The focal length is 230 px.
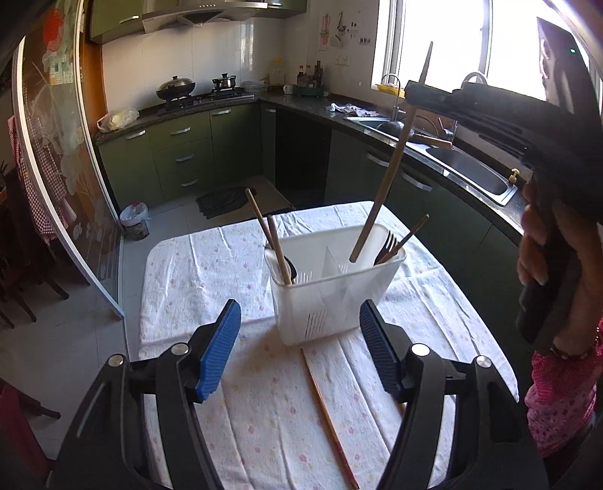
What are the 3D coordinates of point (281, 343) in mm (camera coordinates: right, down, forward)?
(-26, 139, 314)

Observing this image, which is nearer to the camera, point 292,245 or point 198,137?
point 292,245

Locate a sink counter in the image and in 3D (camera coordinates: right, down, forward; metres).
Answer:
(464,170), at (0.774, -0.361, 0.846)

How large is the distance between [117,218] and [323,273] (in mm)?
1786

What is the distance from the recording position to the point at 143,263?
1295 mm

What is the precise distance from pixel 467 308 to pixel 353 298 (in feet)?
0.96

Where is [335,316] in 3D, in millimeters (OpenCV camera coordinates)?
(44, 84, 272)

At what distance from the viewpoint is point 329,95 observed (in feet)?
5.25

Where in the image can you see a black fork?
[388,245]

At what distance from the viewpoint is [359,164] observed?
3.036 feet

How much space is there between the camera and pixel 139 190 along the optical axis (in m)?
1.44

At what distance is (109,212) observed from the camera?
1.23m

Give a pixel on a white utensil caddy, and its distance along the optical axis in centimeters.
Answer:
(335, 287), 21.9 centimeters

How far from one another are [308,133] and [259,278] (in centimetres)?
102.9

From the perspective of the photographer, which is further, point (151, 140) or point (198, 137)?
point (198, 137)

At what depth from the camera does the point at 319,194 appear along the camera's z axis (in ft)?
4.27

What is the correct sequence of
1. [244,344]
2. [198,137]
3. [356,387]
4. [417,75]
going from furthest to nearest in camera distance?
[198,137] > [417,75] > [244,344] > [356,387]

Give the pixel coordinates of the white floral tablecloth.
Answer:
(211, 271)

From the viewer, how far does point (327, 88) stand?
159.1cm

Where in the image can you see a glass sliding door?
(64, 189)

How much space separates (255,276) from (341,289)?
210 mm

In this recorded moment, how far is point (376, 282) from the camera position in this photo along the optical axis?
9.50 inches
